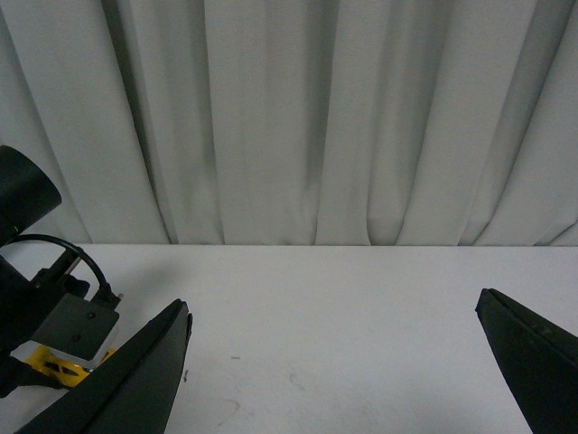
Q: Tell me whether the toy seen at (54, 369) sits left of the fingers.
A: Yes.
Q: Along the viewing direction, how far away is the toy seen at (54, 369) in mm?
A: Maybe 358 millimetres.
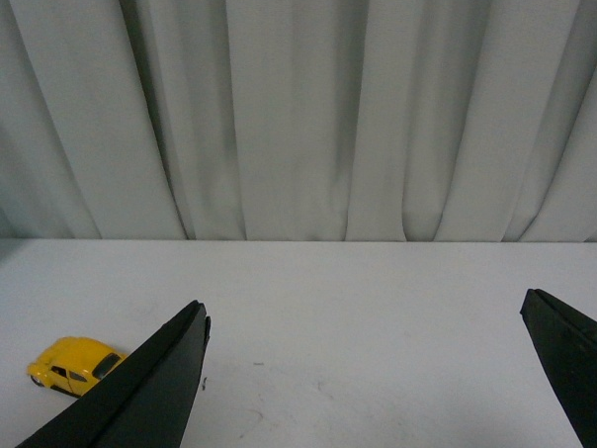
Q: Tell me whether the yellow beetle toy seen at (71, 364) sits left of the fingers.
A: Yes.
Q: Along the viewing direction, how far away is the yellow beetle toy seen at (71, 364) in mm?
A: Maybe 356 millimetres.
